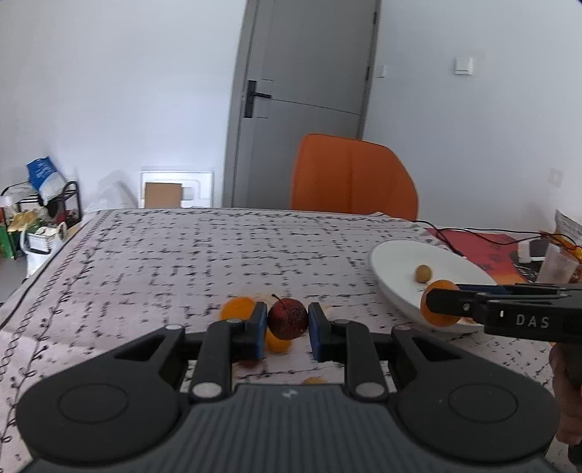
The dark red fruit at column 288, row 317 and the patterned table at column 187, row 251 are 10.6 inches apart.
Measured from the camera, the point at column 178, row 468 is 1.3 inches away.
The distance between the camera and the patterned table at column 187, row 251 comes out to 14.3 inches.
